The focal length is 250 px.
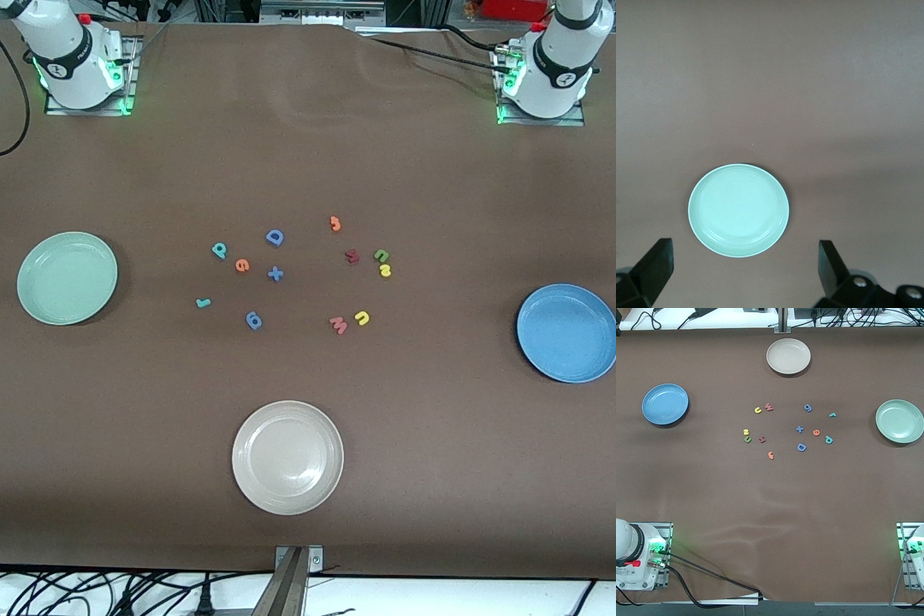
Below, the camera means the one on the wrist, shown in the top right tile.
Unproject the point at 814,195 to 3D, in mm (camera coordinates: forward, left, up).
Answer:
(514, -92, -85)

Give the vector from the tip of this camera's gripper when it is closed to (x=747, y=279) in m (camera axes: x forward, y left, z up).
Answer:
(0.382, 0.036, -0.219)

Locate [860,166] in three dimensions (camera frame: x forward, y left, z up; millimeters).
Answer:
(507, -183, -25)

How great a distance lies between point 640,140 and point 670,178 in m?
0.094

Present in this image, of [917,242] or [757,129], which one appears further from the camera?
[917,242]

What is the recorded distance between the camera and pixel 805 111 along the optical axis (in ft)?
1.575

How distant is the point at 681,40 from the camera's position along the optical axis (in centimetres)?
44.3

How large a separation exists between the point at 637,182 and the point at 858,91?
46.9 centimetres

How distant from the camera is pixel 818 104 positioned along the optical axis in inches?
18.85

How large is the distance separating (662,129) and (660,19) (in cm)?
19.8

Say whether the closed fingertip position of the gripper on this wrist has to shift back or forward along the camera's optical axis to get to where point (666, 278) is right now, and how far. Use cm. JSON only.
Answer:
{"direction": "back", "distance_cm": 2.4}

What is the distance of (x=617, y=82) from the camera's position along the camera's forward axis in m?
0.450

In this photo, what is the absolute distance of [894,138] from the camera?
49.9 centimetres

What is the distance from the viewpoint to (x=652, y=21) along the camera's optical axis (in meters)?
0.434

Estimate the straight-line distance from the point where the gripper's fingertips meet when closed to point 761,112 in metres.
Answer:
0.342

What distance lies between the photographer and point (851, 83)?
475 millimetres

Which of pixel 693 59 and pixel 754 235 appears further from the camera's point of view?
pixel 754 235

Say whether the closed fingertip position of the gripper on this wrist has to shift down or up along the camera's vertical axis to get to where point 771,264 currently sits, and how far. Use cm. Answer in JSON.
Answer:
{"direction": "down", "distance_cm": 18.2}

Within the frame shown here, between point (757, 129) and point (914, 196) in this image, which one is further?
point (914, 196)

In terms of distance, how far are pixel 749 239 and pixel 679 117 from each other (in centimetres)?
28.5

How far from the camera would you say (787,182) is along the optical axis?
505 mm

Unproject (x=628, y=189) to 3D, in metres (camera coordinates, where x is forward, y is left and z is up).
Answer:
(0.491, 0.285, -0.072)

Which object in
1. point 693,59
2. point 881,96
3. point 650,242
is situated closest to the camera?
point 693,59

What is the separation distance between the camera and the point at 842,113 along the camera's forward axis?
0.484 meters

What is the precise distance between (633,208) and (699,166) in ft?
0.537

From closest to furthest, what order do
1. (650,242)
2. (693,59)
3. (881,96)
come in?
1. (693,59)
2. (881,96)
3. (650,242)

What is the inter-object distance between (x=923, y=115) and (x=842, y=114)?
16.4 centimetres
